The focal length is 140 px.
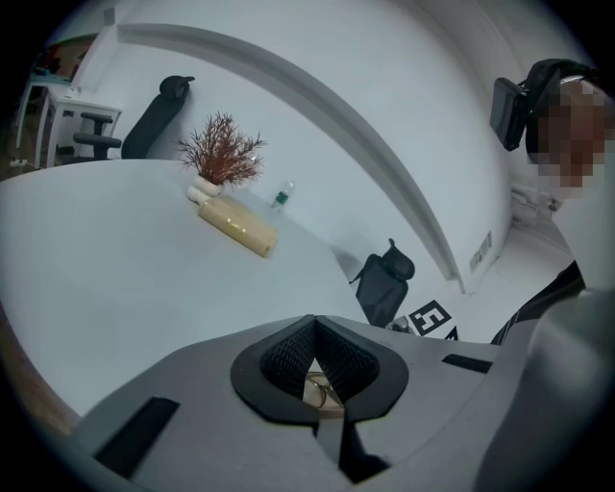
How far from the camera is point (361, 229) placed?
1050 millimetres

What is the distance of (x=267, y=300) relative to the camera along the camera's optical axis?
0.933 feet

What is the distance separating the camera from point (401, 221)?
3.512 ft

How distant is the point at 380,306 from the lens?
0.804 m

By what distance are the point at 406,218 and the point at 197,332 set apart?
4.471 ft

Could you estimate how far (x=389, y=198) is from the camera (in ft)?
3.206

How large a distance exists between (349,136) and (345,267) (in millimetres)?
956

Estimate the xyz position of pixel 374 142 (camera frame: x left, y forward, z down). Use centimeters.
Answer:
(-39.3, 74.8, -63.3)

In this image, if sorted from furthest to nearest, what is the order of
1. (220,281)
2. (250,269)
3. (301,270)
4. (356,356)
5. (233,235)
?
(301,270), (233,235), (250,269), (220,281), (356,356)

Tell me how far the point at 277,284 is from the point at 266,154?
78.2 centimetres

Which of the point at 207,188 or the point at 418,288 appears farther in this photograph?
the point at 418,288

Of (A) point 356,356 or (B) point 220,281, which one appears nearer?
(A) point 356,356

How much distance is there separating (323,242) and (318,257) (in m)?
0.324

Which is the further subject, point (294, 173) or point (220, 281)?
point (294, 173)

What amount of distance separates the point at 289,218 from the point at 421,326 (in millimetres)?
878

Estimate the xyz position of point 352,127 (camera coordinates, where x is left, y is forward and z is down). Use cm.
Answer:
(-25.8, 74.0, -73.2)

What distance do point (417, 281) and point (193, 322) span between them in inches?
74.14

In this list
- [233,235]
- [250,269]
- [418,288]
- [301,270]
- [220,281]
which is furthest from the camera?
[418,288]

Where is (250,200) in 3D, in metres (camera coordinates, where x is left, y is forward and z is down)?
(0.316, 0.712, -0.234)

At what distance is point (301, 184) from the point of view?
86.8 cm

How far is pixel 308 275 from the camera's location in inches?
19.32

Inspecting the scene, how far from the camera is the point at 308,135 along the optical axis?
0.747m

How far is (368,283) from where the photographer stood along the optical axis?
0.763m
